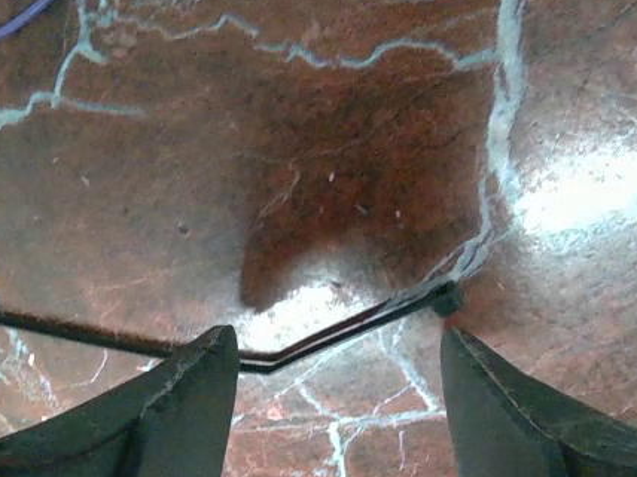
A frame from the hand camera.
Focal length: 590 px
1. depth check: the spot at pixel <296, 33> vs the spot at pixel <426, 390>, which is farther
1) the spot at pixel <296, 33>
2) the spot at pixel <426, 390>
2
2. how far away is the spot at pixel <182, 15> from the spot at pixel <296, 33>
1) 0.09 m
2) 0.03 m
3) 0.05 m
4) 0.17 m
2
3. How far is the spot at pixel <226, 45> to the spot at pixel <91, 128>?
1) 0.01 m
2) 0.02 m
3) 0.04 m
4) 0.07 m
3
